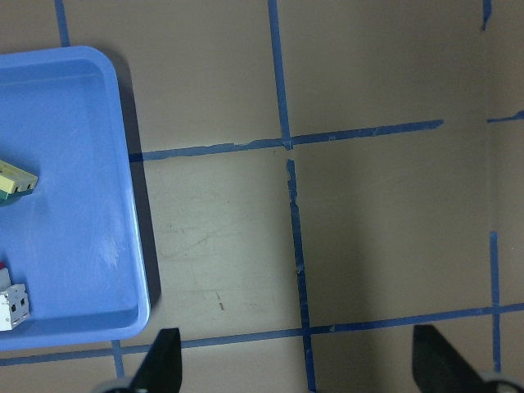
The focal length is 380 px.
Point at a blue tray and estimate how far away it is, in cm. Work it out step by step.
Position in the image: (134, 245)
Endpoints: (48, 49), (76, 344)
Apparent span = sqrt((76 - 48)^2 + (344 - 49)^2) = 296 px
Real span: about 33.1 cm
Distance = focal length * real span / apparent span = 380 * 33.1 / 296 = 42.5 cm
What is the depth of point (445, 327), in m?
0.48
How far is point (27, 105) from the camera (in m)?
0.44
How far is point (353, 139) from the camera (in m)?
0.45
